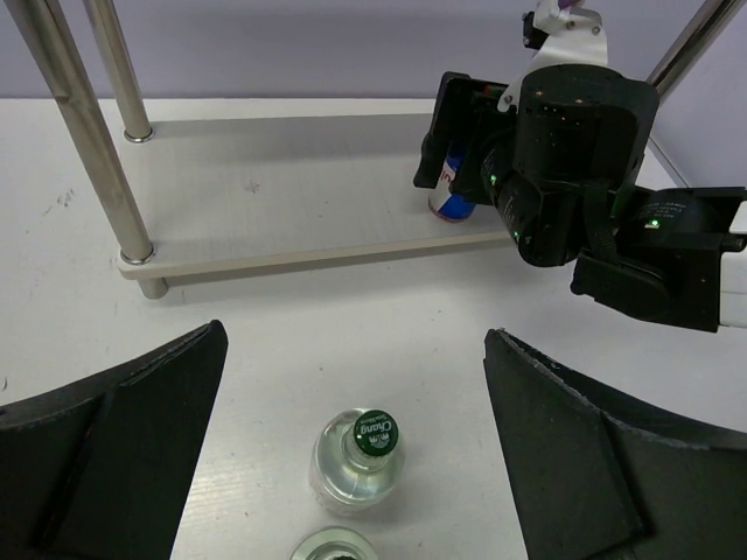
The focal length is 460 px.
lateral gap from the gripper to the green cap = 0.8 cm to the right
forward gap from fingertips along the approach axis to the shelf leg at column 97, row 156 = 17.9 cm
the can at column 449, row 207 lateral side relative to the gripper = Right
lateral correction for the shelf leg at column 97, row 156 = Left
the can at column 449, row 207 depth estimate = 48.2 cm
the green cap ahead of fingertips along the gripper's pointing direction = 2.2 cm
